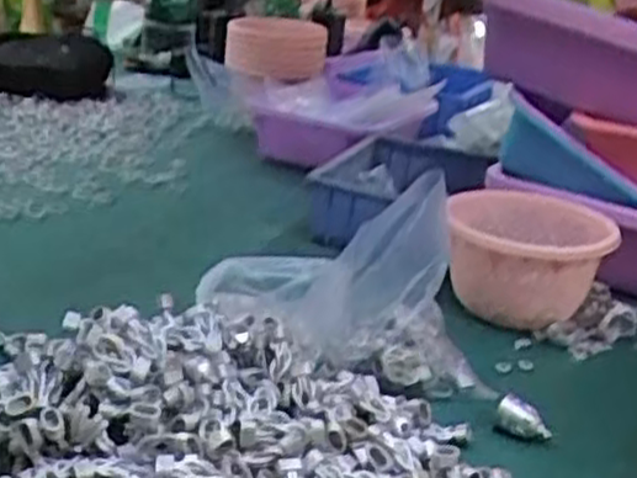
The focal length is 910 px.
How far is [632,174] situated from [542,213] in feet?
0.304

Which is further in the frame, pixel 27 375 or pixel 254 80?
pixel 254 80

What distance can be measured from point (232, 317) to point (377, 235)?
117 millimetres

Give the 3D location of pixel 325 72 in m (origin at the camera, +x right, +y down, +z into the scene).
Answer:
(0.009, -0.211, 1.147)

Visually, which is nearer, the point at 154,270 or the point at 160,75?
the point at 154,270

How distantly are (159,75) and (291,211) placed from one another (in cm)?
50.0

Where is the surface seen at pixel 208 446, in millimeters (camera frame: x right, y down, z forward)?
(-56, 106, 461)

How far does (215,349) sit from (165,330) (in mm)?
32

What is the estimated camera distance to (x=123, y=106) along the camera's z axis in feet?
3.900

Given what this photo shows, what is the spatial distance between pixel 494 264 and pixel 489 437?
17.2cm

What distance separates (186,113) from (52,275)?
0.434 m

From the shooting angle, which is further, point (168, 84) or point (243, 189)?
point (168, 84)

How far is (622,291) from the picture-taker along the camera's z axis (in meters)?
0.813

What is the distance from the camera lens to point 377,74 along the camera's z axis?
1.099 meters

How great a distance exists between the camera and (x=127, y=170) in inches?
40.07

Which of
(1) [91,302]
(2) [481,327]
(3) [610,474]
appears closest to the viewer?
(3) [610,474]

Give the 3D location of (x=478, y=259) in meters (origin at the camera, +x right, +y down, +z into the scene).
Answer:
(0.128, 0.016, 0.734)

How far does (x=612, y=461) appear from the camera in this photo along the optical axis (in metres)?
0.600

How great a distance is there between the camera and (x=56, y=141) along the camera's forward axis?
3.542 feet

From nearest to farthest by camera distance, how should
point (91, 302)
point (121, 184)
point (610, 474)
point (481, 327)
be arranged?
point (610, 474) → point (481, 327) → point (91, 302) → point (121, 184)

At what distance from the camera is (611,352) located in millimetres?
740

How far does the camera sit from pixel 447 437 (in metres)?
0.589

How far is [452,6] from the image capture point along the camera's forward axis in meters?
1.539
